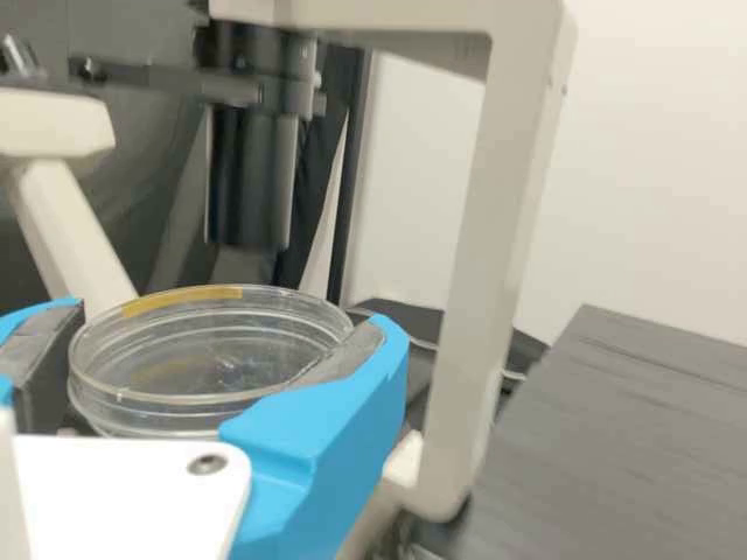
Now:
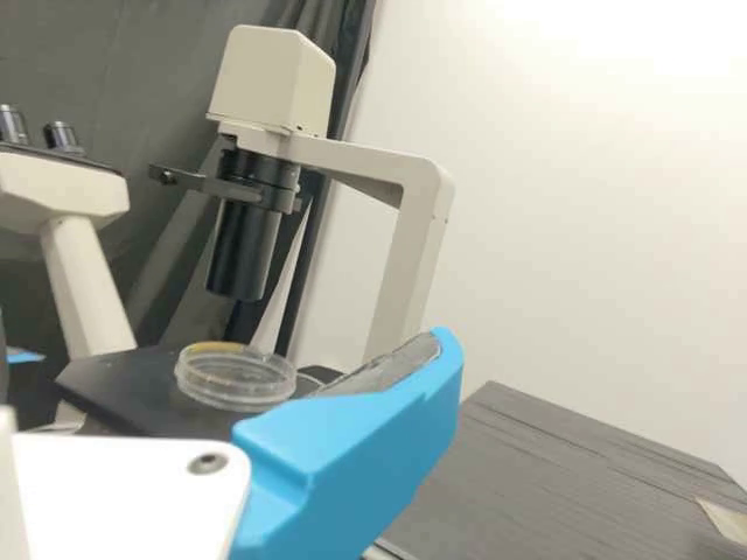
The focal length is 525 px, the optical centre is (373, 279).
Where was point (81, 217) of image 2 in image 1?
[51, 161]
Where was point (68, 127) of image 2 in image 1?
[21, 44]
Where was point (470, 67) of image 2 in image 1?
out of view
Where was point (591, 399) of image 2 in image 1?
[698, 312]
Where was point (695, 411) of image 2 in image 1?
out of view
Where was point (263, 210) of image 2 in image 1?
[268, 117]
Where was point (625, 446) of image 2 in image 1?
out of view
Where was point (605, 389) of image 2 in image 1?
[715, 298]
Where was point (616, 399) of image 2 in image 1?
[730, 309]
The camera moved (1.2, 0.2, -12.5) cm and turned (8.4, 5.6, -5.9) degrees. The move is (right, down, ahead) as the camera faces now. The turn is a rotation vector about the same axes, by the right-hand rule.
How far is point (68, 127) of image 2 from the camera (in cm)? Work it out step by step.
In image 1: (21, 44)
Lens distortion: small
Without the rotation = (21, 44) rotated by (-8.4, -5.6, 5.9) degrees = (-11, 81)
Disparity in x = -11 − 68 = -79 px
Pixels from centre = -11 − 373 = -384 px
Depth = (focal length × move right − pixels from centre × move ahead) / disparity = (525 × 1.2 − (-384) × (-12.5)) / (-79) = (630 − 4800) / (-79) = -4170 / (-79) = 52.8 cm
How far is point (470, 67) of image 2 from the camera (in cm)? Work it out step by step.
In image 1: out of view, so can't triangulate
Estimated depth ≈ 114.4 cm
